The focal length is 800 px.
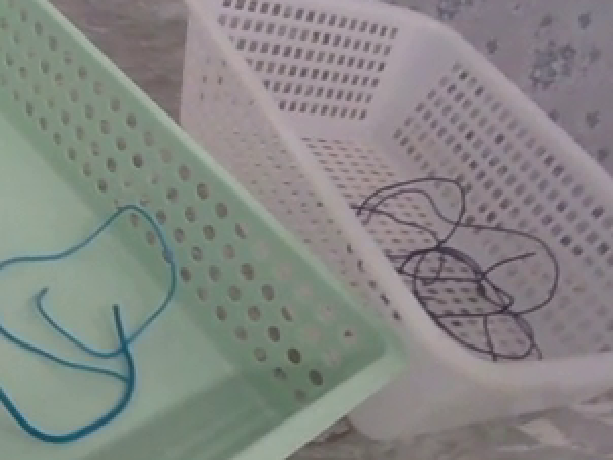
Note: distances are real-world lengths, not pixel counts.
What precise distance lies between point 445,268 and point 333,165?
0.383 feet

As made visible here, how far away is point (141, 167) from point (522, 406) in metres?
0.249

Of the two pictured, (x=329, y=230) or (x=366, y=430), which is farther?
(x=366, y=430)

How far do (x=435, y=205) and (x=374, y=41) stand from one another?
137 mm

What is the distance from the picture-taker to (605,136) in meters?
0.736

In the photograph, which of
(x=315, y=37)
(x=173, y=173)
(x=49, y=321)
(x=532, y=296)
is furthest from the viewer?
(x=315, y=37)

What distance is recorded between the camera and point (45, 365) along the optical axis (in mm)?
356

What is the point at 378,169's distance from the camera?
64.3 centimetres

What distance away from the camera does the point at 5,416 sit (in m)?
0.327

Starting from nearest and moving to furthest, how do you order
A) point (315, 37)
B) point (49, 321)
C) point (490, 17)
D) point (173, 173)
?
point (49, 321) < point (173, 173) < point (315, 37) < point (490, 17)

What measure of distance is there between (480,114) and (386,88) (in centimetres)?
8.5

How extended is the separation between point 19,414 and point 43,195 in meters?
0.155

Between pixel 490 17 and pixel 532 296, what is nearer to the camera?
pixel 532 296

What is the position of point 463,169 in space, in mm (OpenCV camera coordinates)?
(117, -46, 614)

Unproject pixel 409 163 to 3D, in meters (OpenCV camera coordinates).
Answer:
(0.081, -0.053, 0.651)

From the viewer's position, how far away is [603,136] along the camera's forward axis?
737 millimetres

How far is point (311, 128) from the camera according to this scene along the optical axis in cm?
63.4

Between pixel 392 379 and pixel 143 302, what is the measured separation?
136mm

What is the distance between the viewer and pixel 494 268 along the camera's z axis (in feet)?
1.900

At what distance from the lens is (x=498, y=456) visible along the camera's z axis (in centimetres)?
46.0

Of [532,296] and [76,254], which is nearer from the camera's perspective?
[76,254]

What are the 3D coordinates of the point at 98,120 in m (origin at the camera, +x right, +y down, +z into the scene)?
(-0.112, -0.059, 0.420)

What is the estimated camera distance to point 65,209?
0.438 meters
